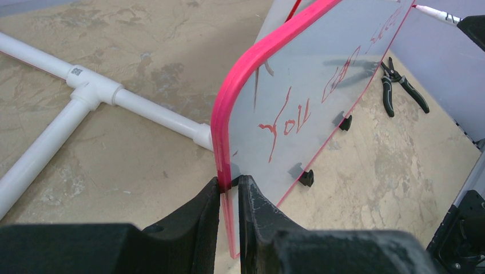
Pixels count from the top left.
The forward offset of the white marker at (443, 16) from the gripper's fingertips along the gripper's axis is 22 centimetres.
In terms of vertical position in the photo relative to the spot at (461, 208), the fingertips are further up.
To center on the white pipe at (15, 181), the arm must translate left.
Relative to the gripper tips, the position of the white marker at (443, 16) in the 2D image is higher.
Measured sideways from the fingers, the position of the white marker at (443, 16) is 25 centimetres to the right.
